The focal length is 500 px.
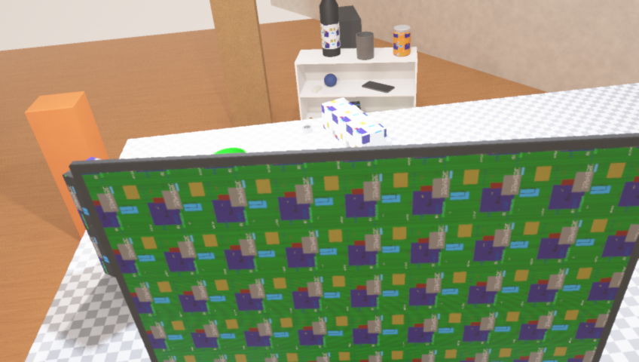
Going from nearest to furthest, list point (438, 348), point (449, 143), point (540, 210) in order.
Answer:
point (449, 143) → point (540, 210) → point (438, 348)

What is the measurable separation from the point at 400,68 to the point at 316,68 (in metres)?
0.427

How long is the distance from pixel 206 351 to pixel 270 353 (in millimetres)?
75

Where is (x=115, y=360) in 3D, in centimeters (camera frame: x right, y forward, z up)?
(-30.8, 75.3, -27.2)

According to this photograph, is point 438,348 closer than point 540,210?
No

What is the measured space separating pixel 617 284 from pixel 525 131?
31.26 inches

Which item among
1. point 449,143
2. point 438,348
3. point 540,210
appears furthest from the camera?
point 438,348

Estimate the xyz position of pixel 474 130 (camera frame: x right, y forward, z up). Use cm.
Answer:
(38.9, 125.1, 12.8)

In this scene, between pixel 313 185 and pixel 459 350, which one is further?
pixel 459 350

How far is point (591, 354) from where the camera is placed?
0.555m

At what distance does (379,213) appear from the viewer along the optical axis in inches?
17.81

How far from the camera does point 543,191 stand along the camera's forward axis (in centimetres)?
43.4

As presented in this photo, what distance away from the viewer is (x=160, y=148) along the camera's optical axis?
1.292 meters

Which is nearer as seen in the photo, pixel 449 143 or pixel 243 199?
pixel 449 143

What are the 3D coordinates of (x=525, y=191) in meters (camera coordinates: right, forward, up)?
(0.180, 0.435, -0.010)

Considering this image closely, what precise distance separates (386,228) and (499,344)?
21.2 cm

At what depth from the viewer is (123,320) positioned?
32.25 inches

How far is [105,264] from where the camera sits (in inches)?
35.15

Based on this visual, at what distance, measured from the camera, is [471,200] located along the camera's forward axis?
441 mm

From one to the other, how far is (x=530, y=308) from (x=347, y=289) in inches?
7.52

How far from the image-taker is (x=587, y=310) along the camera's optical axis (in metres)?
0.516

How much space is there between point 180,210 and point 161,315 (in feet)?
0.496

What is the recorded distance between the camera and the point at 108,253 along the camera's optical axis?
491 mm
